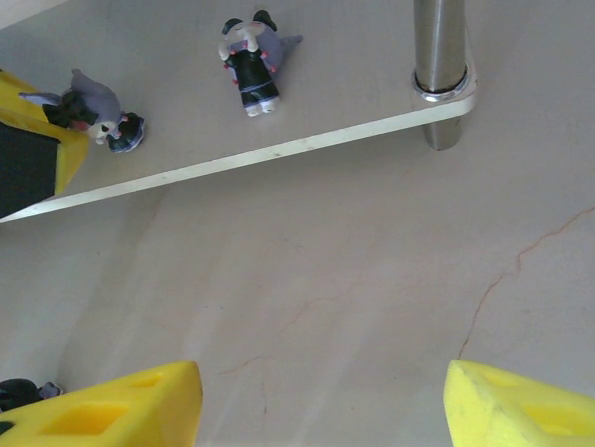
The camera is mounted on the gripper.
Question: If the dark figurine at pixel <87, 109> is the target, which direction of camera turn would worsen the aim, right or left? Answer in JSON.
Answer: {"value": "right"}

Question: With a barrier placed midway between the dark figurine at pixel <87, 109> and the metal leg at pixel <440, 19>, which side of it in the image, left or right, would the arm reach to grab the metal leg at pixel <440, 19>? Answer in JSON.
Answer: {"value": "right"}

Question: If grasping right here misses the metal leg at pixel <440, 19>, should the retry be further to the right or left in the camera view? Answer in JSON.
Answer: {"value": "right"}

